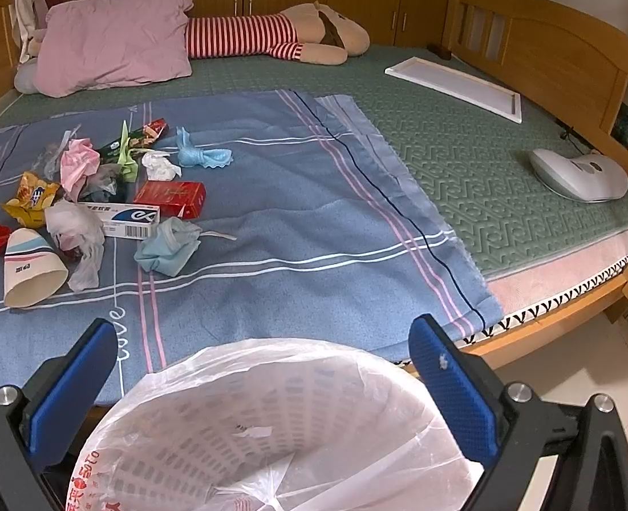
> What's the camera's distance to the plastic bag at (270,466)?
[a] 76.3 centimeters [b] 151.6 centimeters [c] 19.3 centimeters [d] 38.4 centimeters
d
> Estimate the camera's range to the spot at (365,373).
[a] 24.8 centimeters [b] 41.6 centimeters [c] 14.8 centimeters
a
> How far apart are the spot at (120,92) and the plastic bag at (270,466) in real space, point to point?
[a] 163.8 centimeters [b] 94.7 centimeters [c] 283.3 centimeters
b
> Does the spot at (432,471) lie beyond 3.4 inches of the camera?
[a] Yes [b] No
a
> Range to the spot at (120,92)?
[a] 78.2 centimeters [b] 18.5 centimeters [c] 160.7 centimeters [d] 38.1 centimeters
a
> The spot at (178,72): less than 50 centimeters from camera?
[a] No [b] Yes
a
